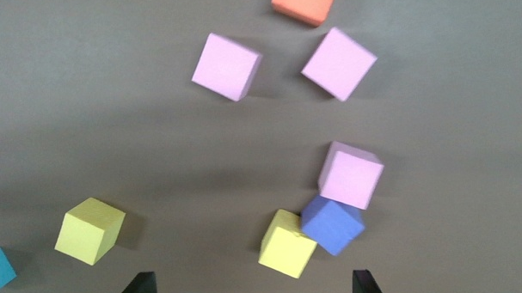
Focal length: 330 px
In pixel coordinates with the origin at the top-left and y increasing downward, which has the smaller y value: the pink cube near x=353, y=170 or the pink block near x=340, y=63?
the pink block

Suppose a haze effect is added that grows stronger toward the top of the picture; which of the yellow block near x=285, y=250 or the pink cube near x=353, y=170 looks hazier?
the pink cube

If the image is read out row by row starting from the top, is the yellow block near x=285, y=250 reached before the pink block near x=340, y=63?
no

